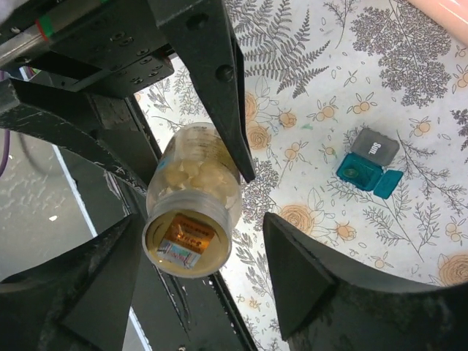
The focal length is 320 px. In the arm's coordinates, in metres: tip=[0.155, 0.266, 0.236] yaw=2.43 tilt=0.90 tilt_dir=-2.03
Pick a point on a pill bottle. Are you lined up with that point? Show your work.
Pill bottle: pixel (193, 190)
Spot straight below the gripper: (202, 217)
Error right in the image ~ -0.001 m
Error up in the image ~ 0.014 m
Image right, in the arm's axes = (cos(yaw), sin(yaw)) = (cos(2.43), sin(2.43)) = (-0.757, 0.653)
Image up, in the arm's axes = (-sin(yaw), cos(yaw)) = (-0.653, -0.757)
Move = error right * image right + error up * image up = -0.001 * (-0.757, 0.653) + 0.014 * (-0.653, -0.757) = (-0.008, -0.011) m
Target = tip + move = (0.155, 0.266) + (-0.008, -0.011) = (0.147, 0.255) m
Distance to move = sqrt((-0.008)**2 + (-0.011)**2) = 0.014 m
Lined up (within 0.02 m)? 0.014 < 0.02, so yes
